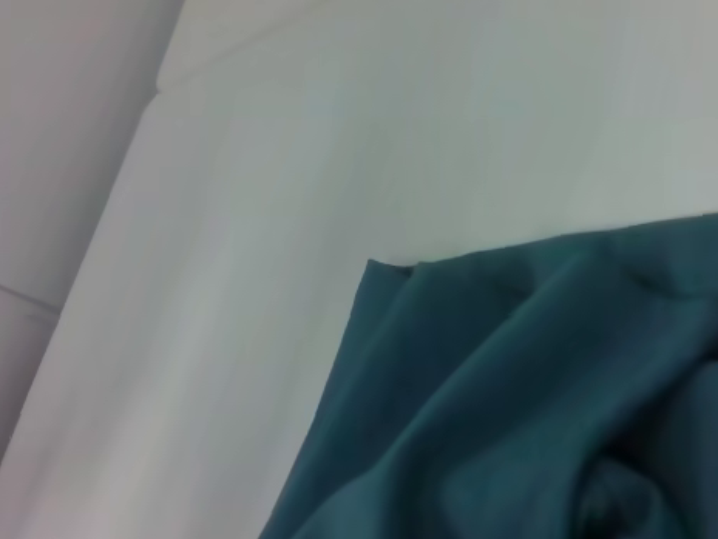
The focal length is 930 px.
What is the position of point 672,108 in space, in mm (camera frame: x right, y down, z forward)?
(110, -56, 326)

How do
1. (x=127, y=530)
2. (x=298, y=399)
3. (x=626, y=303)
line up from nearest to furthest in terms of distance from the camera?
(x=626, y=303) < (x=298, y=399) < (x=127, y=530)

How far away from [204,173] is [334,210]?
20.7cm

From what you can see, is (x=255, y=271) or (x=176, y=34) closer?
(x=255, y=271)

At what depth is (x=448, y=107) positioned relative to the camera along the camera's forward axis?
0.448m

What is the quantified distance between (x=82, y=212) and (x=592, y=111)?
63.4 centimetres

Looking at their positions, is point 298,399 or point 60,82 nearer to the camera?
point 298,399

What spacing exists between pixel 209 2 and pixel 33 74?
0.563 feet

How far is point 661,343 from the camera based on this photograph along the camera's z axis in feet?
0.898

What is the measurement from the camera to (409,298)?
36.5 centimetres

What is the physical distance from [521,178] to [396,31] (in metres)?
0.180

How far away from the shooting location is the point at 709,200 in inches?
11.61

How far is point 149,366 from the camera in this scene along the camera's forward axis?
24.17 inches

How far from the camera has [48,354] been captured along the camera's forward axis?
0.799m

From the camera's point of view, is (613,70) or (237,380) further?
(237,380)

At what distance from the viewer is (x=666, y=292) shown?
11.15 inches

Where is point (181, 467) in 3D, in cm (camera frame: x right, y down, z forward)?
(-9.7, 10.8, 51.7)

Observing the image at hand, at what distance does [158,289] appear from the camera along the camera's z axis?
658 millimetres

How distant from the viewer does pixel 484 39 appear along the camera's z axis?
1.469 ft

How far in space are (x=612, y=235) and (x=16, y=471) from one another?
575 millimetres

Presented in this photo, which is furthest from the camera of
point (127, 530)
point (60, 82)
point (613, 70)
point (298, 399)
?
point (60, 82)

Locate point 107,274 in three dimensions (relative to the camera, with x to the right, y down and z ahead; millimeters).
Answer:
(-199, 4, 760)

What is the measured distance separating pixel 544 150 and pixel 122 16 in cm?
63.7
